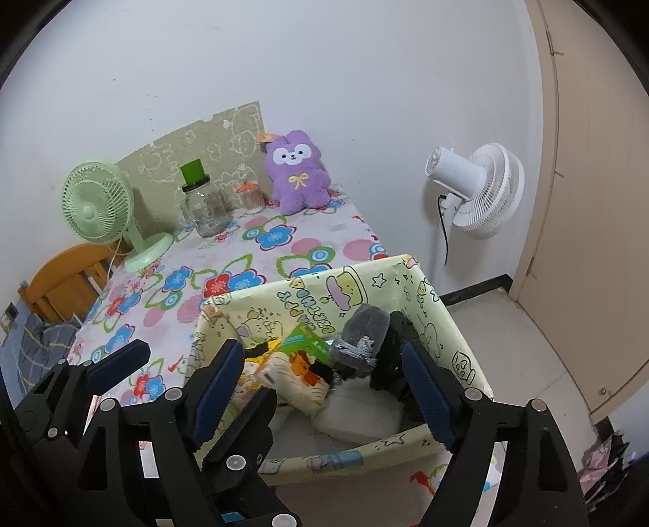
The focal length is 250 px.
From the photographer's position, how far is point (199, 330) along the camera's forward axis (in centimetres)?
18.6

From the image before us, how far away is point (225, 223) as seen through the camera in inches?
22.38

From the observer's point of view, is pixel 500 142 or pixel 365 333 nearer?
pixel 365 333

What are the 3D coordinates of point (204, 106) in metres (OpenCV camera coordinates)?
(-0.302, -0.439, 0.475)

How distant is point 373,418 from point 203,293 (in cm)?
33.6

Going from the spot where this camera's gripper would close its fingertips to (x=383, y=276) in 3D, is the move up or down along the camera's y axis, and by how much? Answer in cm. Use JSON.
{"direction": "up", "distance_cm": 3.8}

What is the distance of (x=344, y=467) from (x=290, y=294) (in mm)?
148

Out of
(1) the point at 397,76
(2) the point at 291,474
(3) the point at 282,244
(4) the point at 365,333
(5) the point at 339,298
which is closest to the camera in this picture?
(2) the point at 291,474

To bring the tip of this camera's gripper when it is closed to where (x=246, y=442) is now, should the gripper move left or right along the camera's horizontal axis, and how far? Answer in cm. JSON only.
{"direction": "left", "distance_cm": 2.9}

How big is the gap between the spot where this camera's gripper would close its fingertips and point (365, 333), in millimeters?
59

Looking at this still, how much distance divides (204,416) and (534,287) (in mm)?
1344

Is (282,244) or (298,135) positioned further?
(298,135)

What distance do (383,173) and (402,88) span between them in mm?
272

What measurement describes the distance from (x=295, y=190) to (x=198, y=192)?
0.222m

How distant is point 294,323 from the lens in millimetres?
234

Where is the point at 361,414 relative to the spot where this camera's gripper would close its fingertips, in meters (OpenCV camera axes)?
(0.030, 0.070, 0.045)

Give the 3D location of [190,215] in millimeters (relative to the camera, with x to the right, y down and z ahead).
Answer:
(-310, -146, 518)

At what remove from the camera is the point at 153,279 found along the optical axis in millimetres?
463

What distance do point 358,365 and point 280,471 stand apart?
9.8 cm

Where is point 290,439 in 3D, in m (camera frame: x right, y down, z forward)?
(-0.028, 0.142, 0.186)

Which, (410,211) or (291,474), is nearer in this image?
(291,474)

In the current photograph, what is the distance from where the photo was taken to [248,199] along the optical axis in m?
0.583

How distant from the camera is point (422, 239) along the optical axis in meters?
0.845

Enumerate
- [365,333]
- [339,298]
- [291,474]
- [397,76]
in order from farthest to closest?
[397,76], [339,298], [365,333], [291,474]

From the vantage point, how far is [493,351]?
35.37 inches

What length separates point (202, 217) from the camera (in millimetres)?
521

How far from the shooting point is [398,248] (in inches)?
33.55
